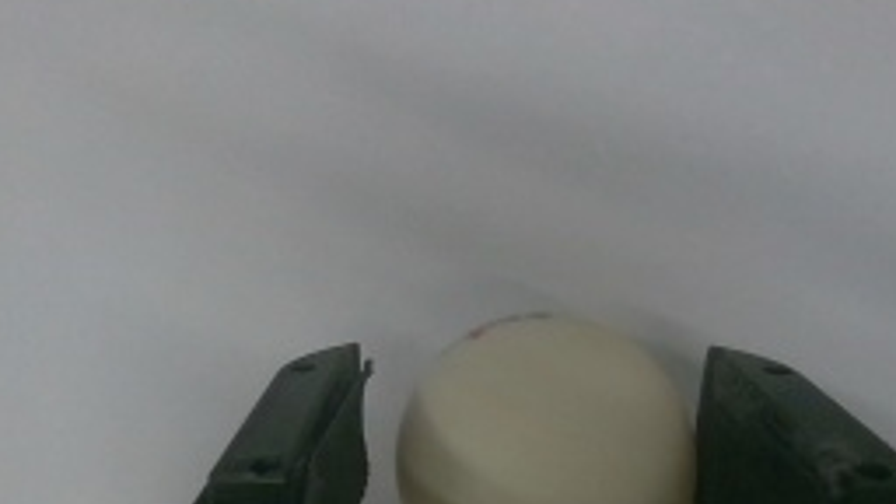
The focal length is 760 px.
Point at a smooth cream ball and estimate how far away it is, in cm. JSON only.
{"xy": [544, 435], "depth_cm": 8.7}
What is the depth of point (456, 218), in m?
0.137
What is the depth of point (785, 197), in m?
0.135
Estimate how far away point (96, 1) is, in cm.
15.4
